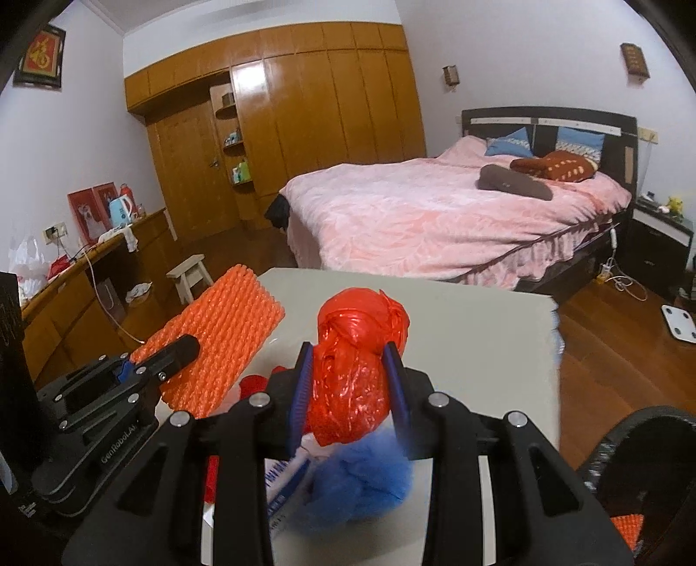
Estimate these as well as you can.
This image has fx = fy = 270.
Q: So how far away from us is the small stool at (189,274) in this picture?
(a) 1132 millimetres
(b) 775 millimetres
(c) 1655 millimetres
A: c
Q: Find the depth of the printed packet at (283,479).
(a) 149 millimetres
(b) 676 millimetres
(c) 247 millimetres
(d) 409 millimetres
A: a
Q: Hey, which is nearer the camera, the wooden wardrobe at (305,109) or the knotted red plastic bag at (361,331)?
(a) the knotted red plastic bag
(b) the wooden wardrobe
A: a
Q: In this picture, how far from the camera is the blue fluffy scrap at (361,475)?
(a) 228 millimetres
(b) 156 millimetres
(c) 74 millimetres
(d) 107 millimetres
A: b
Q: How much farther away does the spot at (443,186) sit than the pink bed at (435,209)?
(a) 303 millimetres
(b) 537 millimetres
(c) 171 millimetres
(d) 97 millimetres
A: a
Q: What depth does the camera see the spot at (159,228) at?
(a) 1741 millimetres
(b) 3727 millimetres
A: a
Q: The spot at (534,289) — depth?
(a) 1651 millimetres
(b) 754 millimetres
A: b
